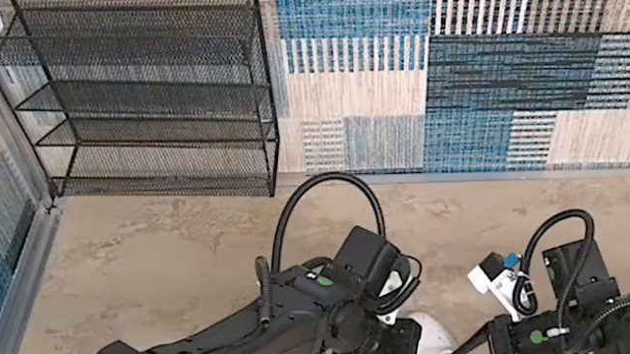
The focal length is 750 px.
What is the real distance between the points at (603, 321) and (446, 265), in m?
0.408
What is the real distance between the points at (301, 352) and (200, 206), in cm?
60.2
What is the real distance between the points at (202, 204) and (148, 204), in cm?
8.6
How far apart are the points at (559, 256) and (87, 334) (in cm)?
65.4
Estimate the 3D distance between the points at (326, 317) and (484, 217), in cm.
56.7
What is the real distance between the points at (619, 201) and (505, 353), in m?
0.467
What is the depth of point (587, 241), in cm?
82.2
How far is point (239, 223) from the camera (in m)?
1.177
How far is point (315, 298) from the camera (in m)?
0.680
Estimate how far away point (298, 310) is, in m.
0.655
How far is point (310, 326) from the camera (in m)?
0.659
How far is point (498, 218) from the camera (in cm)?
118.7
